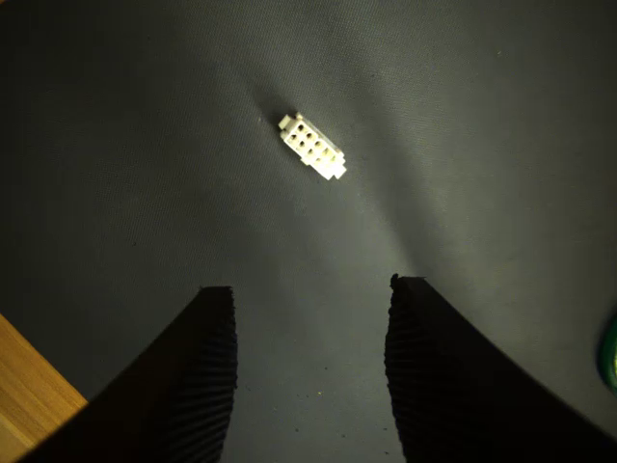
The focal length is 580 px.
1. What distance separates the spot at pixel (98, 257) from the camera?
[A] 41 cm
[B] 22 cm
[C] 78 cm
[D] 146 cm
[B]
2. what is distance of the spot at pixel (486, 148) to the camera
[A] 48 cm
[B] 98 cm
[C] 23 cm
[C]
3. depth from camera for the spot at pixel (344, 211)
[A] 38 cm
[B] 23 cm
[B]
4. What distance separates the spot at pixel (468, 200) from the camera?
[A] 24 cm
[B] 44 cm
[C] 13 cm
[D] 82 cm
[A]
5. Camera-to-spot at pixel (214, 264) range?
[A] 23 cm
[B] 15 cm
[A]
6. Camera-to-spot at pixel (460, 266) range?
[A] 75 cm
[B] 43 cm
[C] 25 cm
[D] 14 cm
[C]
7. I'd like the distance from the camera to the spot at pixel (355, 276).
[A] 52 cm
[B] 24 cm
[B]
